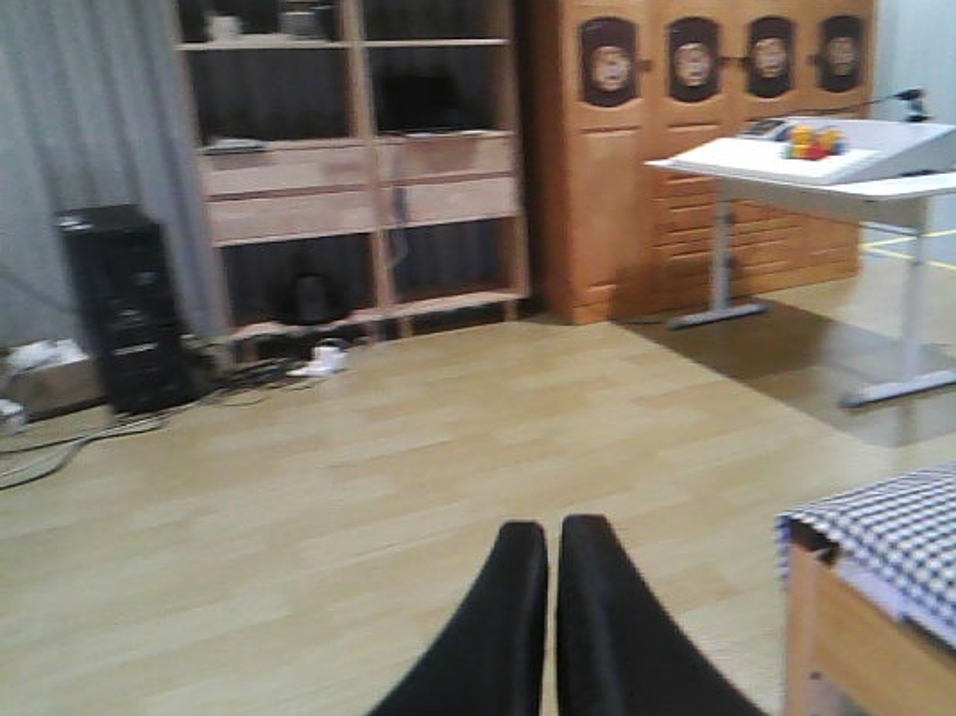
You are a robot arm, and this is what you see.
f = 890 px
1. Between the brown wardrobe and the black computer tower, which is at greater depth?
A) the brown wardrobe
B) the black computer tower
A
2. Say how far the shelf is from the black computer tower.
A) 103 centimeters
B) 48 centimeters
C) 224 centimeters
A
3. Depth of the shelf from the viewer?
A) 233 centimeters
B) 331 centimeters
B
